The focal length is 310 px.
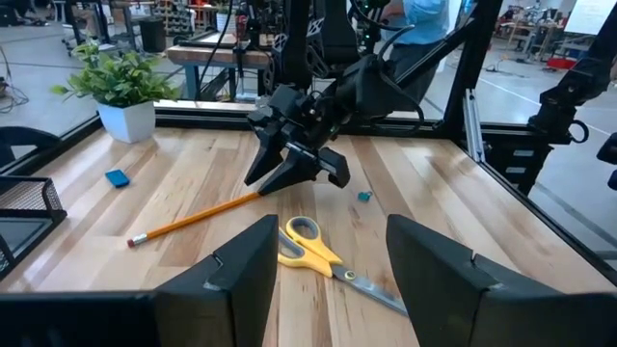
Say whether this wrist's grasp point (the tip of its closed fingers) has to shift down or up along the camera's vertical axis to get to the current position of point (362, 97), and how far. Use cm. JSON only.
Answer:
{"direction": "up", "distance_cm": 11.5}

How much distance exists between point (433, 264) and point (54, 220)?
0.422m

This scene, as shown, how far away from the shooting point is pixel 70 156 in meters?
0.497

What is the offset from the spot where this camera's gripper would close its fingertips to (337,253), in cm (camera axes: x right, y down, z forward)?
(2.0, 6.7, 23.7)

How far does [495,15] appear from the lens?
0.552m

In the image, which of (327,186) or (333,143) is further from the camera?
(333,143)

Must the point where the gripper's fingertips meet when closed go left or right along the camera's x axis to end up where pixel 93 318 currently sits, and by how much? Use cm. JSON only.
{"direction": "left", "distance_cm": 3.4}

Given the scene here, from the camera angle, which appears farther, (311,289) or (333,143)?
(333,143)

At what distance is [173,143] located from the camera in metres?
0.567

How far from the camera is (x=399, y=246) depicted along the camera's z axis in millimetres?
95

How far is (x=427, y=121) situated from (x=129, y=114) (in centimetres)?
59.4

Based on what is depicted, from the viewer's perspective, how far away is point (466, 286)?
2.51 inches

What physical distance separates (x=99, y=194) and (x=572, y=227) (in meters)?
2.336

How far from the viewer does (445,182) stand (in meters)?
0.507

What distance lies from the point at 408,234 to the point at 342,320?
0.215 m

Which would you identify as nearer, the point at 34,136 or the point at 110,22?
the point at 34,136

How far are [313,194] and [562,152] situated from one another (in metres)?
3.312

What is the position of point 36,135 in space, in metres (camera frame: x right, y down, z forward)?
(-0.421, -0.062, 0.474)

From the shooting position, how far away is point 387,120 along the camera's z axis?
695 millimetres

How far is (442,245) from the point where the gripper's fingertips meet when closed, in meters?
0.038

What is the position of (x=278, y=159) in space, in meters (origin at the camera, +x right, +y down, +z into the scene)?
(-0.047, -0.024, 0.452)

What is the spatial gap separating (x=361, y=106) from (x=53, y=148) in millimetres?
478

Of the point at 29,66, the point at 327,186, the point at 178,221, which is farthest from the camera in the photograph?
the point at 29,66

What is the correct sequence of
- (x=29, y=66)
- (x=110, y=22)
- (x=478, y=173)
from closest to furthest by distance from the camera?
(x=478, y=173) → (x=29, y=66) → (x=110, y=22)

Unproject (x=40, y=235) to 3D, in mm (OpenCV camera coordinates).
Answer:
(-288, 64, 329)

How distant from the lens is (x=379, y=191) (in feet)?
1.538

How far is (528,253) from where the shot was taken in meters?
0.368
